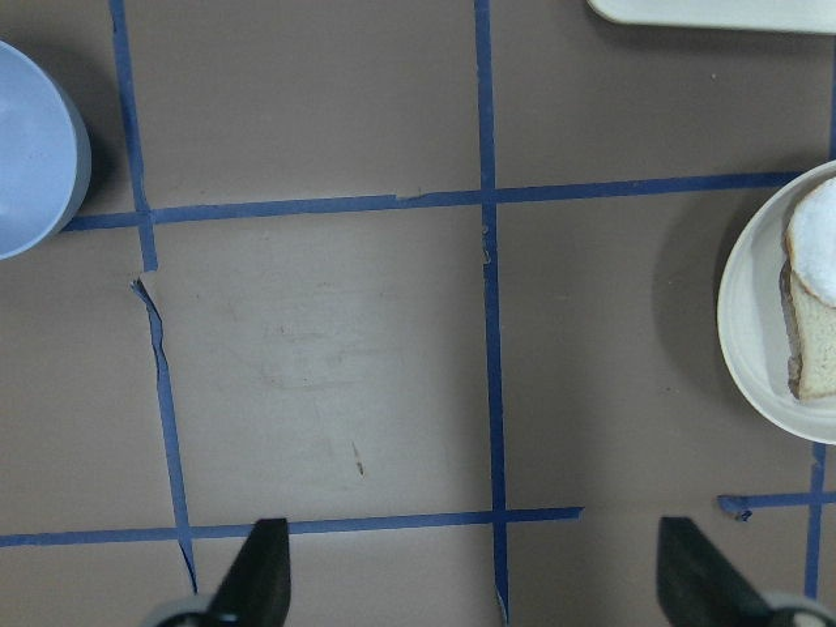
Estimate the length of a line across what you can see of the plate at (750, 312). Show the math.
True span: about 15.7 cm
Opposite edges: (776, 193), (776, 423)
Span in the image = 423 - 193 = 230 px
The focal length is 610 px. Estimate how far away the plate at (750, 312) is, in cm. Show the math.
Depth = focal length * true span / span in the image = 610 * 15.7 / 230 = 41.6 cm
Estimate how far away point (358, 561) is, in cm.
46.5
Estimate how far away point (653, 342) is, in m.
0.438
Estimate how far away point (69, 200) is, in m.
0.376
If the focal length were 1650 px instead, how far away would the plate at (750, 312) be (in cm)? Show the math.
Depth = focal length * true span / span in the image = 1650 * 15.7 / 230 = 112.6 cm
